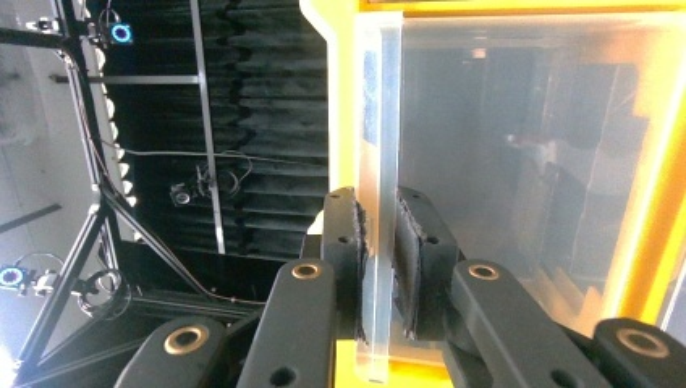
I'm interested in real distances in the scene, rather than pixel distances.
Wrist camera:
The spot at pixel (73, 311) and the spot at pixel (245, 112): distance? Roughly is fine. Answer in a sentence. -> The vector from the spot at pixel (73, 311) to the spot at pixel (245, 112) has a length of 1.2 metres.
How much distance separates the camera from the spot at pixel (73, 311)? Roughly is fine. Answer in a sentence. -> The estimated depth of the spot at pixel (73, 311) from the camera is 1.3 metres.
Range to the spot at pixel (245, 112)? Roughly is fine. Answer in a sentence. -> By my estimate, the spot at pixel (245, 112) is 2.0 metres from the camera.
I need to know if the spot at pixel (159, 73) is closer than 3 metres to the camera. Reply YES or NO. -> YES
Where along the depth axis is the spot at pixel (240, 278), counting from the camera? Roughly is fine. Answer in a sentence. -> The distance from the camera to the spot at pixel (240, 278) is 1.4 metres.
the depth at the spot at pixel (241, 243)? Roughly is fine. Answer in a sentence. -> The spot at pixel (241, 243) has a depth from the camera of 2.2 metres.
